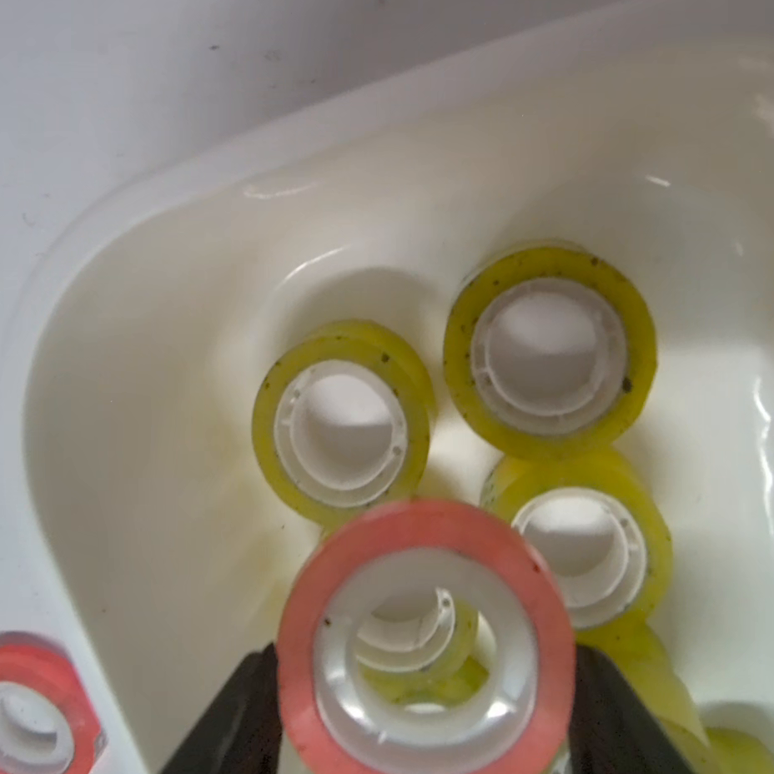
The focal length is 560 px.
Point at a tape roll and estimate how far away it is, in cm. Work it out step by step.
Location: (548, 328)
Opposite edges: (550, 245), (550, 458)
Apparent size = 458 - 245 = 213 px
Actual size ≈ 4.7 cm
Depth = focal length × actual size / apparent size = 560 × 4.7 / 213 = 12.4 cm
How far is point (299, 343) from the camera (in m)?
0.144
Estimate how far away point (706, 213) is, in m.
0.134
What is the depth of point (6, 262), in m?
0.160
